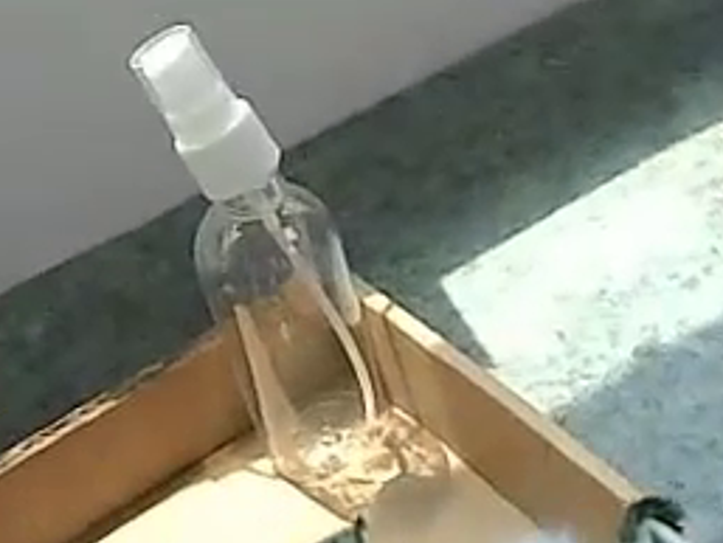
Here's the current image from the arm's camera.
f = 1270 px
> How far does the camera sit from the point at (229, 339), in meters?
Around 0.372 meters
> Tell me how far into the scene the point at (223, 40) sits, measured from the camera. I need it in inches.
Around 19.8 inches
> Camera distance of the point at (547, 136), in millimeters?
Around 512 millimeters
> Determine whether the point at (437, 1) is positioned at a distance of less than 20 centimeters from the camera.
No
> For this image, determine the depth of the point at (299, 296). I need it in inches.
Around 14.1 inches
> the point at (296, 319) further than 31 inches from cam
No
